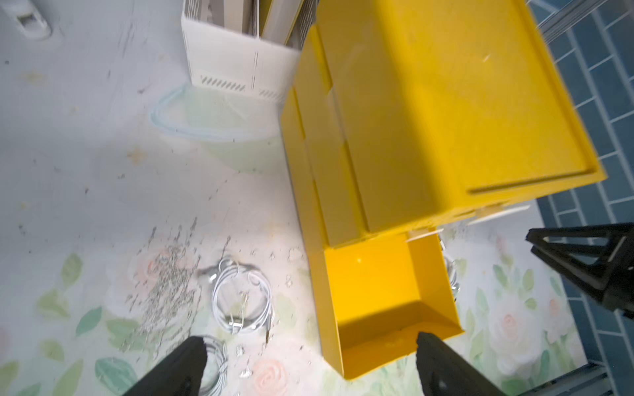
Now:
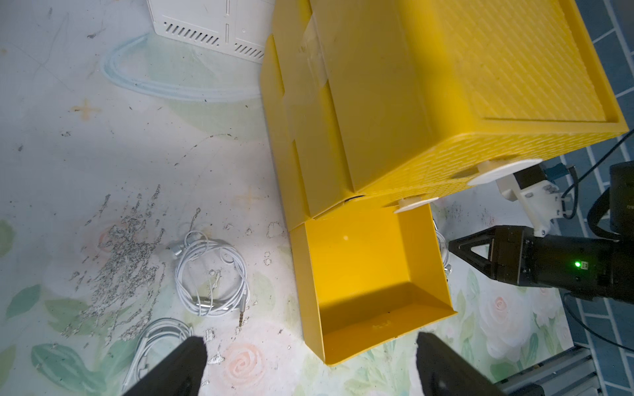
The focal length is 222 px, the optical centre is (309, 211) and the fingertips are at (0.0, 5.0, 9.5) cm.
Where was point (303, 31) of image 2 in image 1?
[324, 95]
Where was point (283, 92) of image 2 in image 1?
[303, 136]
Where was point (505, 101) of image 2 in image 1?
[491, 171]
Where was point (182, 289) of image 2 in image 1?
[217, 309]
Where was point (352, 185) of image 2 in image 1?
[368, 228]
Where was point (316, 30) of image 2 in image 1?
[336, 102]
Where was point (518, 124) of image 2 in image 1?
[502, 191]
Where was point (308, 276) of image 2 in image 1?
[327, 295]
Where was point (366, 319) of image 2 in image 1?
[380, 336]
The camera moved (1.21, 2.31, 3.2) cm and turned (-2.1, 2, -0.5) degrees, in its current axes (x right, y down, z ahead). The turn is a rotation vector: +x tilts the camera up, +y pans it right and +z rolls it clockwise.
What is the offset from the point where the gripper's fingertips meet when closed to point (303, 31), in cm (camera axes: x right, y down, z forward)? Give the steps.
Match in image 1: (324, 95)
Lens distortion: small
Without the rotation = (324, 95) rotated by (2.1, -2, 0.5) degrees = (318, 85)
Shift in y = 85 - 31 = 54 px
Pixels from centre = 85 - 211 = -126 px
Depth = (focal length * move down - pixels from centre * move ahead) / shift = (222 * 2.31 - (-126) * 3.2) / 54 = (512.82 - (-403.2)) / 54 = 916.02 / 54 = 17.0 cm
Right of the camera ≈ -0.5 cm
Down from the camera ≈ -13.0 cm
Offset = (right, down, depth) - fingertips = (-0.5, -13.0, 17.0) - (0.0, 5.0, 9.5) = (-0.5, -18.0, 7.5) cm
Between the fingers? no
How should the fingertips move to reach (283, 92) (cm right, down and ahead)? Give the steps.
Match in image 1: (303, 136)
Lens distortion: small
Without the rotation = (303, 136) rotated by (2.1, -2, 0.5) degrees = (296, 127)
Shift in y = 127 - 92 = 35 px
Pixels from centre = 127 - 211 = -84 px
Depth = (focal length * move down - pixels from centre * move ahead) / shift = (222 * 2.31 - (-84) * 3.2) / 35 = (512.82 - (-268.8)) / 35 = 781.62 / 35 = 22.3 cm
Right of the camera ≈ -2.7 cm
Down from the camera ≈ -11.3 cm
Offset = (right, down, depth) - fingertips = (-2.7, -11.3, 22.3) - (0.0, 5.0, 9.5) = (-2.7, -16.3, 12.8) cm
Between the fingers? no
